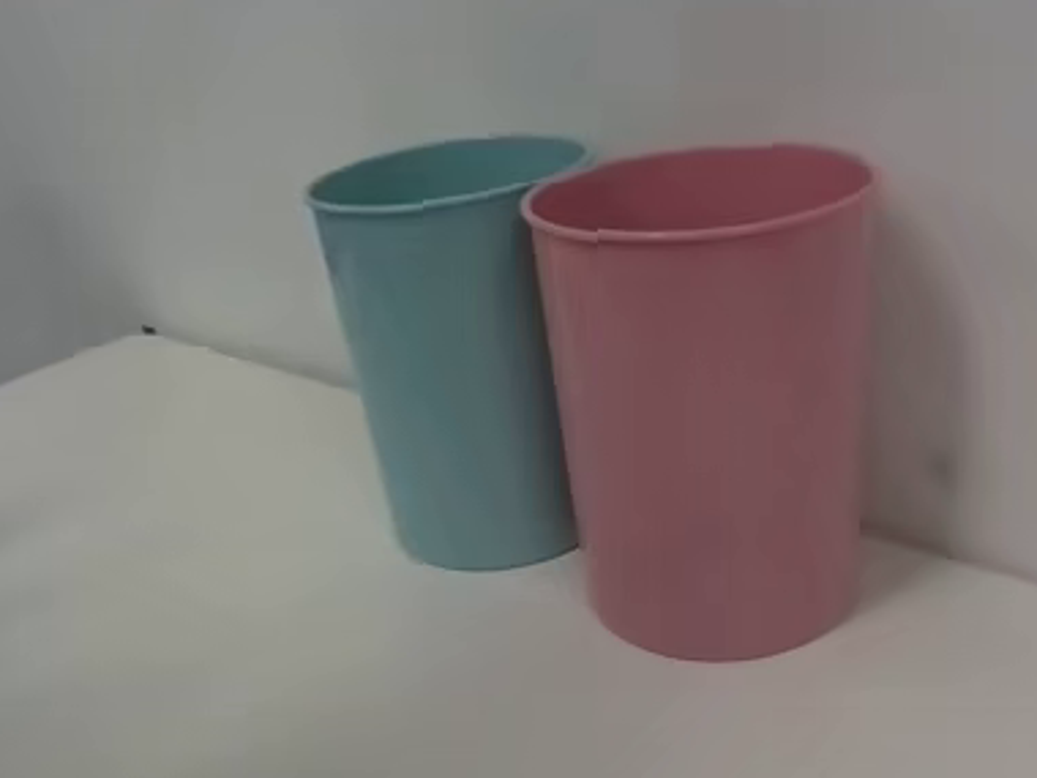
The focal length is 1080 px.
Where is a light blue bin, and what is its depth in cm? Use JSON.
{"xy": [459, 372], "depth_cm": 58.1}
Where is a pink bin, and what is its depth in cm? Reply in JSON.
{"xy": [710, 410], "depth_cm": 47.6}
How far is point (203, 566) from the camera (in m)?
0.70
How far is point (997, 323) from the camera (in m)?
0.53
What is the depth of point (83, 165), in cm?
109.5
